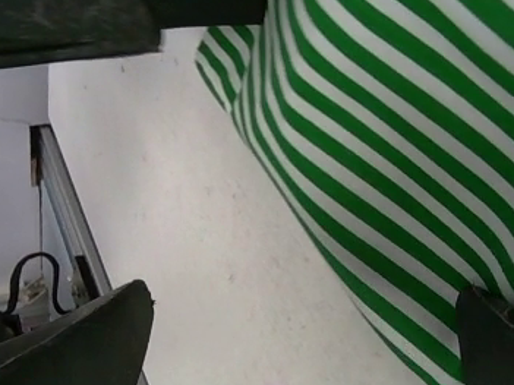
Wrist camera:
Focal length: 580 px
jaw tips to the striped cloth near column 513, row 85 forward along the approach axis ... 1.6 centimeters.
sideways offset of the striped cloth from fingertips ... 4.4 centimeters right.
